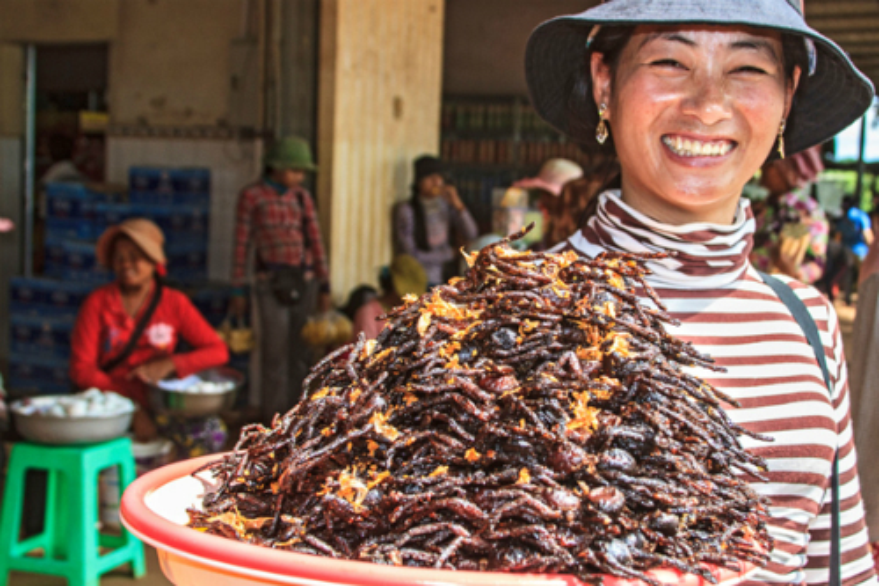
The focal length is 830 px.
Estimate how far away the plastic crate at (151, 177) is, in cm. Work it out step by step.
Opposite edges: (128, 178), (172, 180)
True size ≈ 37.0 cm
Size in pixels = √((172 − 128)² + (180 − 178)²) = 44 px
Distance from the camera = focal length × true size ÷ size in pixels = 830 × 37.0 ÷ 44 = 698.0 cm
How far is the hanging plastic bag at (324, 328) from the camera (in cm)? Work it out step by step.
Opposite edges: (302, 328), (352, 328)
True size ≈ 36.7 cm
Size in pixels = 352 − 302 = 50 px
Distance from the camera = focal length × true size ÷ size in pixels = 830 × 36.7 ÷ 50 = 609.2 cm
